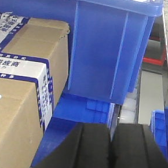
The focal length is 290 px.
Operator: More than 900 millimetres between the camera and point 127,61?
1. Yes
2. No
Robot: 2.
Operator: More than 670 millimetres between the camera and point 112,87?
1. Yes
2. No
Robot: 2.
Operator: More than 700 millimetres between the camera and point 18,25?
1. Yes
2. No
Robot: 2.
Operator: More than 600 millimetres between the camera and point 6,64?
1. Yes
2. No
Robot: 2.
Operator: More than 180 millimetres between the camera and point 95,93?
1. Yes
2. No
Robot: 1.
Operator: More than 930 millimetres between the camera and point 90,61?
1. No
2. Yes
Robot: 1.
